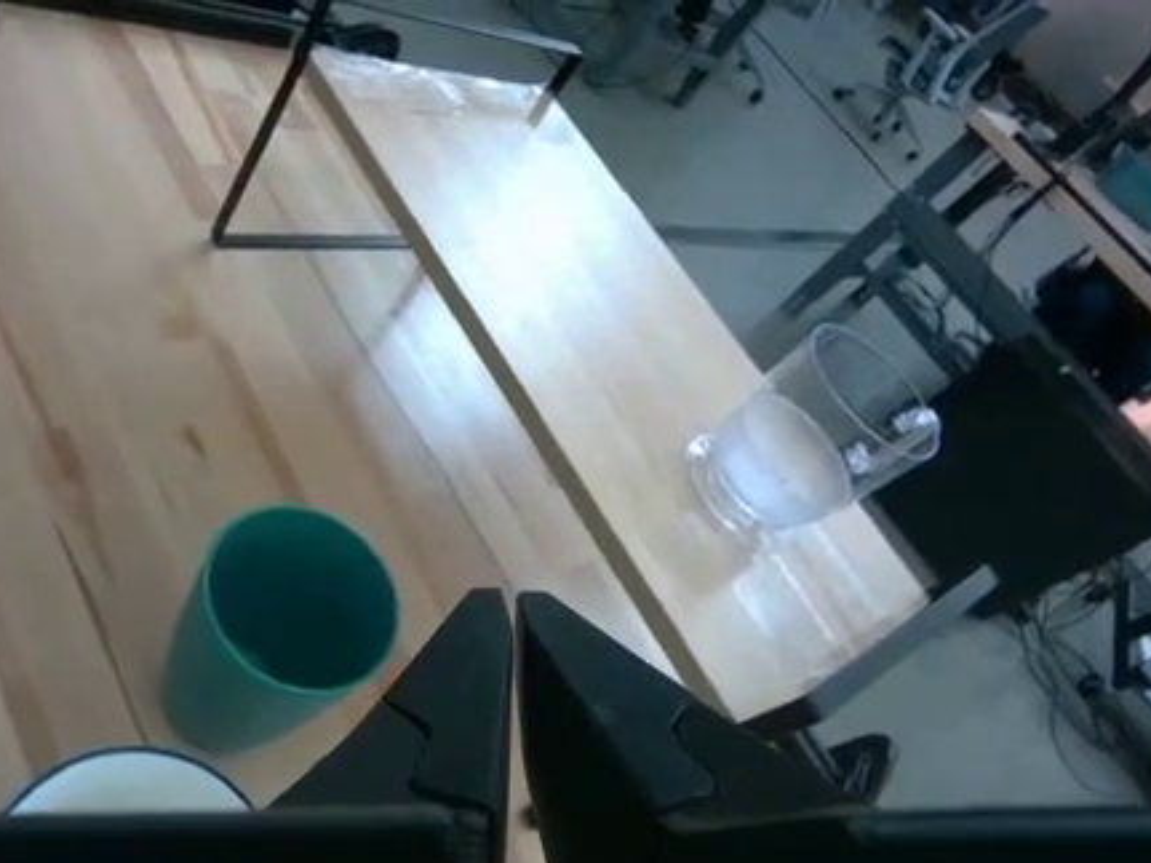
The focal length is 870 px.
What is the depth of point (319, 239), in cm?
61.2
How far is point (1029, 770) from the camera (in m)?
2.320
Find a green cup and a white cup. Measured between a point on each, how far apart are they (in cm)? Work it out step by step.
Green cup: pixel (289, 613), depth ≈ 38.2 cm
White cup: pixel (118, 778), depth ≈ 25.3 cm
Difference in the image plane ≈ 3.9 cm
Depth difference = 38.2 − 25.3 = 12.9 cm
Straight-line distance = √(difference in the image plane² + depth difference²) = √(3.9² + 12.9²) = 13.5 cm
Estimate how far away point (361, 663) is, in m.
0.343
